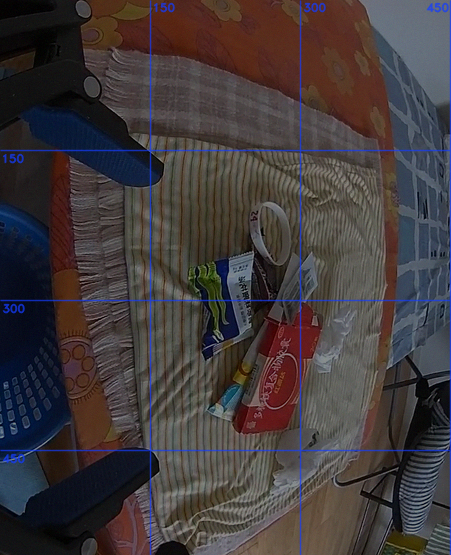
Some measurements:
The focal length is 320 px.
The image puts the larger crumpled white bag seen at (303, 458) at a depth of 36.6 cm.
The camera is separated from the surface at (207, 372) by 31.1 cm.
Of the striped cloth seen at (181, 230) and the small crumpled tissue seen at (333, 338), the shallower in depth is the striped cloth.
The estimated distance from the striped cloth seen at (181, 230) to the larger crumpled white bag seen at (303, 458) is 32.5 cm.
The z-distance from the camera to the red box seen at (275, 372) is 32.7 cm.
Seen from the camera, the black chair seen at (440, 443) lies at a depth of 77.5 cm.
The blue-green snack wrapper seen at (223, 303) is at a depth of 29.6 cm.
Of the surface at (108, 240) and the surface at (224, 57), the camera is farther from the surface at (224, 57).
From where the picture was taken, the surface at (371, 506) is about 154.3 cm away.
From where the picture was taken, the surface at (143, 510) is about 27.8 cm away.
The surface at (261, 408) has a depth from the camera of 33.1 cm.
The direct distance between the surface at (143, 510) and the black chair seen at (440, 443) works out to 98.9 cm.
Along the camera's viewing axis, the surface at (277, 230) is 36.5 cm out.
